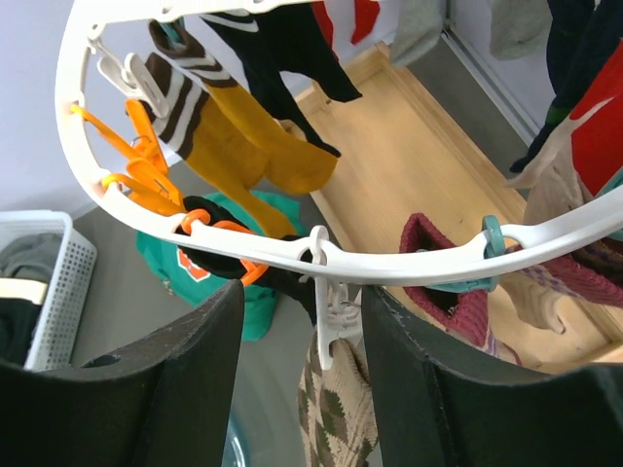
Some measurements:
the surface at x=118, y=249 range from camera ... 74 centimetres
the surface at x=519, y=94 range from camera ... 59 centimetres
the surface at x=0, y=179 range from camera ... 69 centimetres
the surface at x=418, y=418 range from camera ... 7 centimetres
